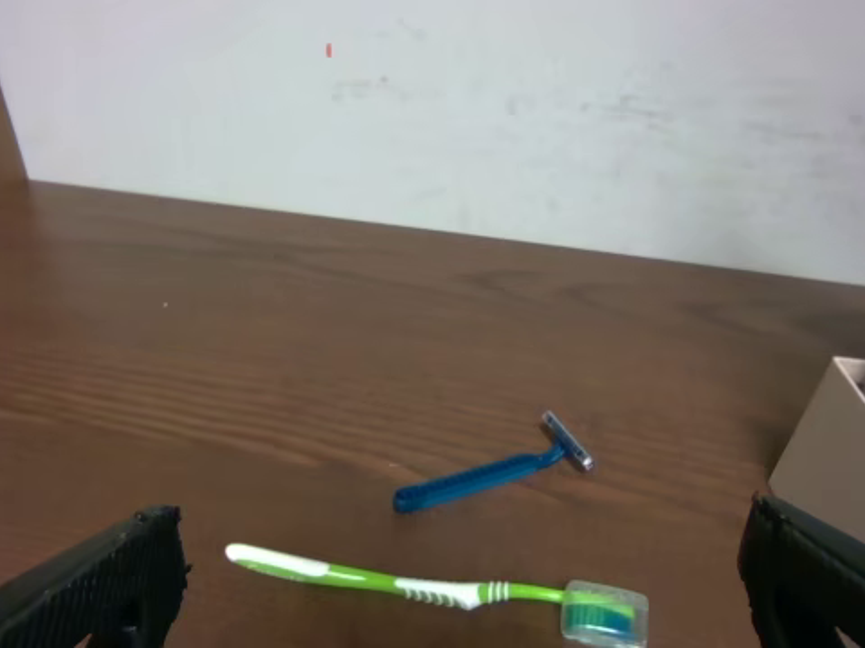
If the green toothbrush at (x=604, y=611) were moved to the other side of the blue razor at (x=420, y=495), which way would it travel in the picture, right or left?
Left.
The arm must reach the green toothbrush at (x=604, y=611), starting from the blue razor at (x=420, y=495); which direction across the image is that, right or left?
Right.
